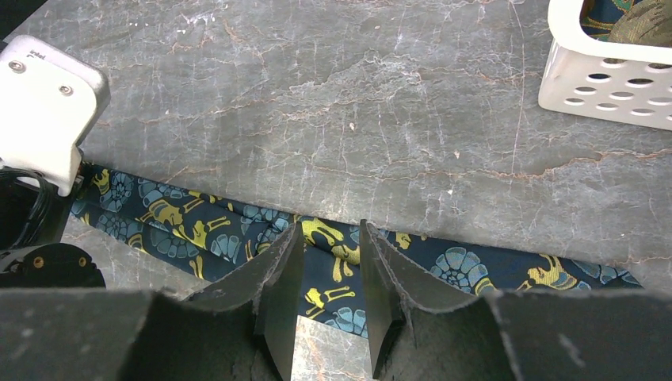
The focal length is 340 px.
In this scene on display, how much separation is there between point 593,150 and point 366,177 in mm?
132

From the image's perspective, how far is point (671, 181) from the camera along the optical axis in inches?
7.08

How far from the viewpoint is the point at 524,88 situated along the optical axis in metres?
0.21

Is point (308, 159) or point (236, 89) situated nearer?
point (308, 159)

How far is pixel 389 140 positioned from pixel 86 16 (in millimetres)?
345

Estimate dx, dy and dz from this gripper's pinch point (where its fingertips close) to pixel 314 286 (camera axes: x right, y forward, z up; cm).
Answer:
(-1.2, 7.5, -4.5)

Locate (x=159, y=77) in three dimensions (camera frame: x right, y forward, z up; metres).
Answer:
(-0.156, 0.304, 0.102)

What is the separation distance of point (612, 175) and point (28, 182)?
323 mm

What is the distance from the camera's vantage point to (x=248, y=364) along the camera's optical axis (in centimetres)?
6.4

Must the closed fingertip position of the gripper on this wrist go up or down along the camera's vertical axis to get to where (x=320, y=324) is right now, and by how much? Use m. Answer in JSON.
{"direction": "down", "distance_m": 0.072}

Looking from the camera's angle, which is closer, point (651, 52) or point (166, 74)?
point (651, 52)

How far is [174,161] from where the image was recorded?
28.6 cm

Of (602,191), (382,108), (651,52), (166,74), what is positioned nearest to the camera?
(651,52)

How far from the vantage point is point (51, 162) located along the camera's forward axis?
18.4cm

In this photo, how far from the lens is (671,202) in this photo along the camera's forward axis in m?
0.18

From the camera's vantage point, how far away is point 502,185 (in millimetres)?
205

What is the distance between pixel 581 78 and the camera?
0.15m

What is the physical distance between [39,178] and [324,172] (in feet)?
0.54

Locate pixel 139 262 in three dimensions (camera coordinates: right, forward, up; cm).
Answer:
(-16.2, 28.4, -5.9)

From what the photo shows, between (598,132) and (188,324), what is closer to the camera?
(188,324)

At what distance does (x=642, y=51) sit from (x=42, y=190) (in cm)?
28.6

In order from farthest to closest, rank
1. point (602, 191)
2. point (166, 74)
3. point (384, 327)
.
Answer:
point (166, 74) → point (602, 191) → point (384, 327)

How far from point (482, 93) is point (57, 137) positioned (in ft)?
0.80

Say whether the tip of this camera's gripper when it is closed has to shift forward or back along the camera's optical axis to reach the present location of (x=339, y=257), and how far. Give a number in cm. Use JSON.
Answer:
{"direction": "forward", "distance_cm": 7.5}

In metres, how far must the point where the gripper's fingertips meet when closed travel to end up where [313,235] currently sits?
0.08

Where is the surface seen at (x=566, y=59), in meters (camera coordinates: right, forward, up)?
(0.096, 0.141, 0.055)

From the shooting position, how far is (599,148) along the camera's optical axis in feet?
0.63
